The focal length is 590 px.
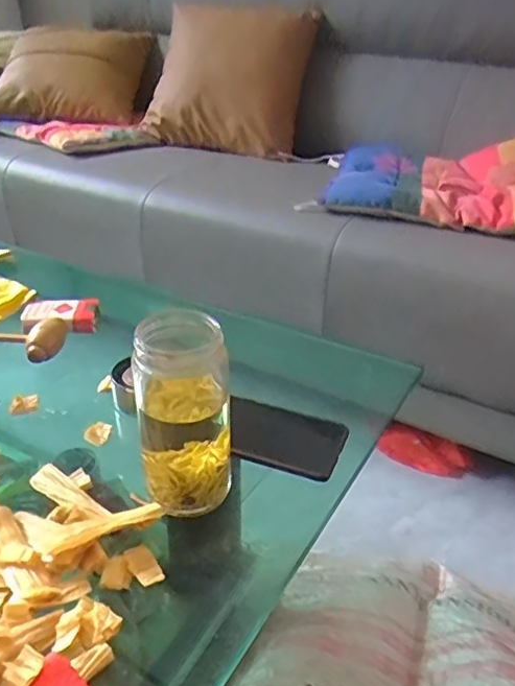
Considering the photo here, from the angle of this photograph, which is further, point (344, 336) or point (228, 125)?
point (228, 125)

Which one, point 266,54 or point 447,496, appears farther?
point 266,54

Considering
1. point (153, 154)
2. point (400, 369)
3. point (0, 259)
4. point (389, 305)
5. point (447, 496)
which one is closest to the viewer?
point (400, 369)

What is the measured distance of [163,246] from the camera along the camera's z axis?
1144mm

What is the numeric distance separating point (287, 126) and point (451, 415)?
0.685 m

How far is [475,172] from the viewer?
121.0 cm

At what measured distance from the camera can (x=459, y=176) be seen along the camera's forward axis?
4.050ft

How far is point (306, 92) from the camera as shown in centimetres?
133.2

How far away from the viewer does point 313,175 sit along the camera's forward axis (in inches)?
49.73

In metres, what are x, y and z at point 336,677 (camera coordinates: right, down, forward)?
(0.086, 0.360, 0.637)

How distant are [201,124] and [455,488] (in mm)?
933

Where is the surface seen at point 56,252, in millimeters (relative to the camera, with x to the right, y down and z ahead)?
(-435, -197, 1287)

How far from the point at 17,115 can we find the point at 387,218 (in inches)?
39.15

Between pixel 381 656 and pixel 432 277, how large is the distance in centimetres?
54.5

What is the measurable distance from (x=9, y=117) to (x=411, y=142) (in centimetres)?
95.9

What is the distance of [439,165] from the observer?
115.5 cm

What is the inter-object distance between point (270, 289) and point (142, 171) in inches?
15.58

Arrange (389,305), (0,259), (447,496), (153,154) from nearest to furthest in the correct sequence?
(0,259), (389,305), (447,496), (153,154)

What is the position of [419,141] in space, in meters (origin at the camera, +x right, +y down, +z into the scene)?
(0.318, -0.396, 1.170)

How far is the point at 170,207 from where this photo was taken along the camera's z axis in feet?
3.620

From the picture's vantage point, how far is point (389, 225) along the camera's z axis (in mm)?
965

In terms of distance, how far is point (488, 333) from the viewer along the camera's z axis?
37.02 inches
